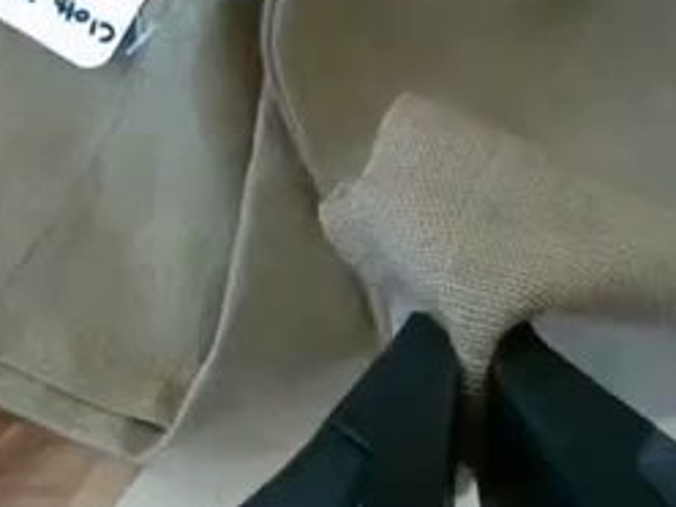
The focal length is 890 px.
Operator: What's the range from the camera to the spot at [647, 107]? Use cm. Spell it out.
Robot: eighteen centimetres
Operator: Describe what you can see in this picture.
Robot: Two dark gripper fingers pinch a fold of beige woven cloth, with more beige fabric around it, a white label with dark lettering at the top left and a bit of wood-like brown surface at the bottom left.
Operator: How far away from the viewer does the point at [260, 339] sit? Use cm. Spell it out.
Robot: eighteen centimetres
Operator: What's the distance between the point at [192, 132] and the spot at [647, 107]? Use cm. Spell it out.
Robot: nine centimetres
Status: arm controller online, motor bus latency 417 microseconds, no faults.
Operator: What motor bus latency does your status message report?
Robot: 417 microseconds
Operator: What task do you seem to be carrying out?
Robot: I seem to be picking up or folding a piece of beige cloth.
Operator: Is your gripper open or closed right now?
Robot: It is mostly closed, with fabric pinched between its fingers.
